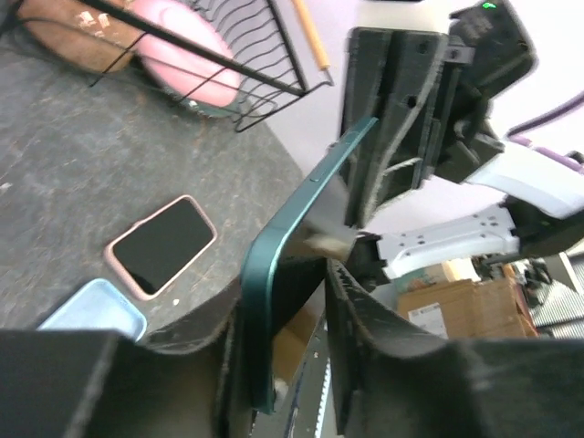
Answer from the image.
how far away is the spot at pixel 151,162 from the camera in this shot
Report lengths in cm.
47.8 centimetres

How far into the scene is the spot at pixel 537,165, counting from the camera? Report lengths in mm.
393 millimetres

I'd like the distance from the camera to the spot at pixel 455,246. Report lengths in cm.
52.7 centimetres

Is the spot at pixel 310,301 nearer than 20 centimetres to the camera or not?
Yep

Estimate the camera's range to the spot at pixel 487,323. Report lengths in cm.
70.2 centimetres

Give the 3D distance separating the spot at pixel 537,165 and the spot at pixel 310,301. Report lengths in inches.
15.0 inches

